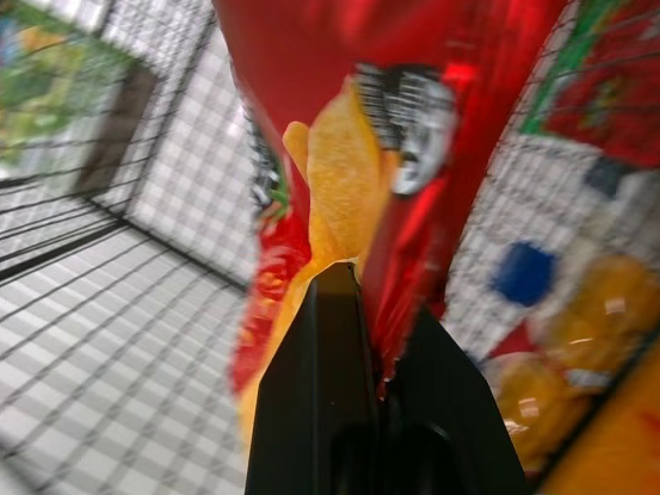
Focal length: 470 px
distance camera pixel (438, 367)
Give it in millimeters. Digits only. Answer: 69
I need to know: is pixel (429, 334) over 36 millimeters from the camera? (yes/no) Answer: Yes.
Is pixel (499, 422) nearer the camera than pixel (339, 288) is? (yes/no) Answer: Yes.
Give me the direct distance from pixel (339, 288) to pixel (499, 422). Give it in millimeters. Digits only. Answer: 34
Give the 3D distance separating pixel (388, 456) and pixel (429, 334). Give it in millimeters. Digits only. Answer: 18
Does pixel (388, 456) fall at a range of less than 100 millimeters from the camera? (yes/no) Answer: Yes.
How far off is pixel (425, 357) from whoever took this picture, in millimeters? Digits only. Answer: 70
